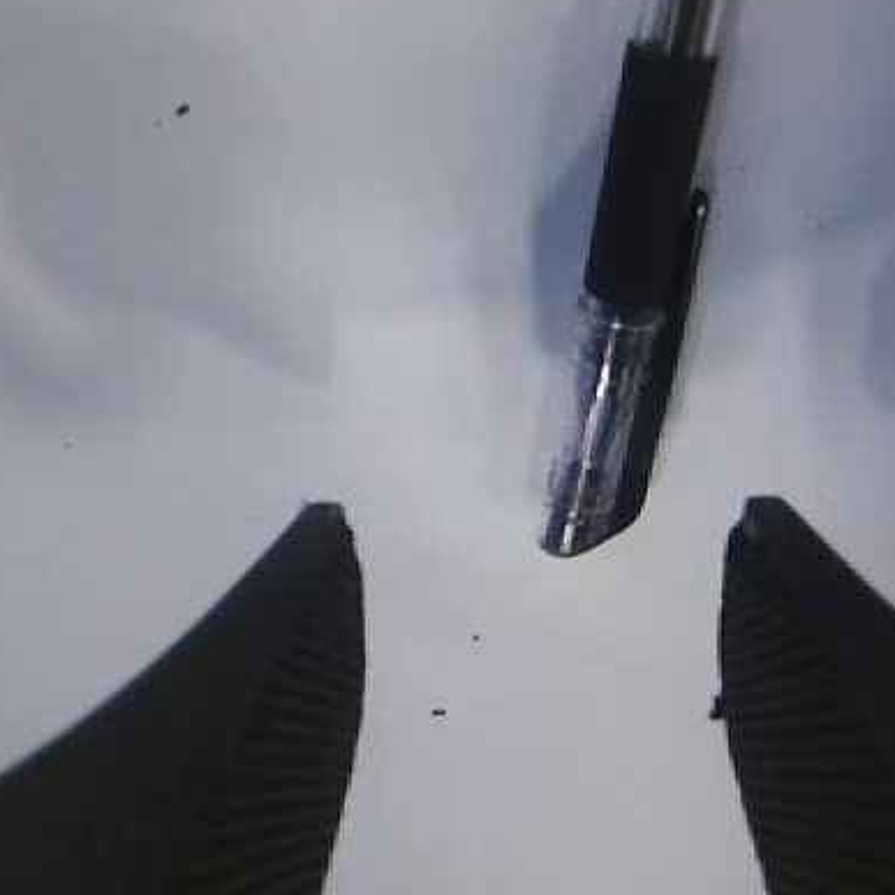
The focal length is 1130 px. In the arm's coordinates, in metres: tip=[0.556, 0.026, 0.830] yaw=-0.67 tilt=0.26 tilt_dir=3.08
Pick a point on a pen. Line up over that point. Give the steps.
Pen: pixel (639, 248)
Where the gripper would land: (574, 390)
Gap right in the image ≈ 0.007 m
Gap up in the image ≈ 0.021 m
Image right, in the arm's axes = (cos(yaw), sin(yaw)) = (cos(-0.67), sin(-0.67)) = (0.784, -0.621)
Image up, in the arm's axes = (-sin(yaw), cos(yaw)) = (0.621, 0.784)
Move = gap right × image right + gap up × image up = 0.007 × (0.784, -0.621) + 0.021 × (0.621, 0.784) = (0.019, 0.012) m
Target = tip + move = (0.556, 0.026) + (0.019, 0.012) = (0.575, 0.038) m
Distance to move = √(0.019² + 0.012²) = 0.022 m
Lined up before the move (within 0.02 m)? 0.022 ≥ 0.02, so no
